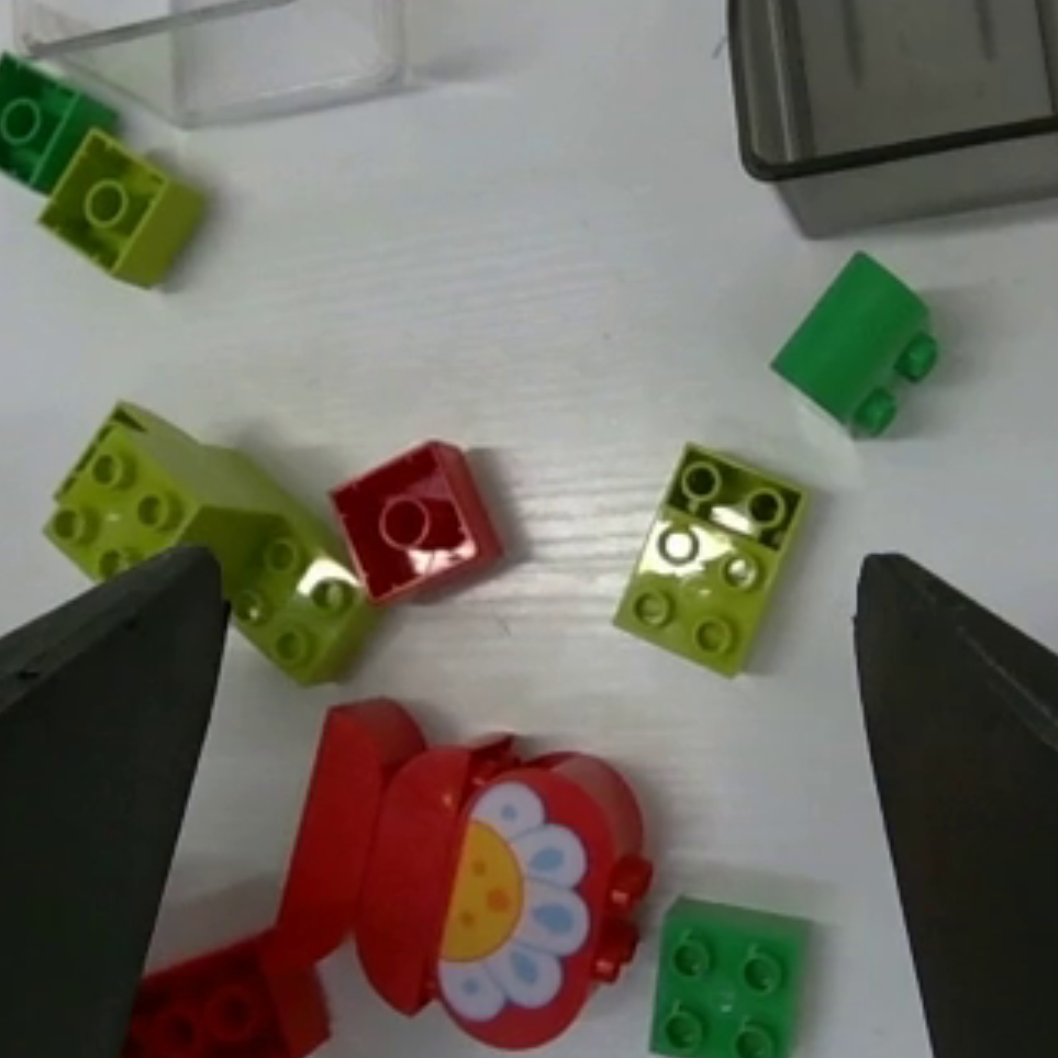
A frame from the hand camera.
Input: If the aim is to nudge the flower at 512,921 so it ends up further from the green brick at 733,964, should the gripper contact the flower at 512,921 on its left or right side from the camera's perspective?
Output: Right.
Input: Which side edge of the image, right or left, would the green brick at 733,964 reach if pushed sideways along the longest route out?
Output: Left.
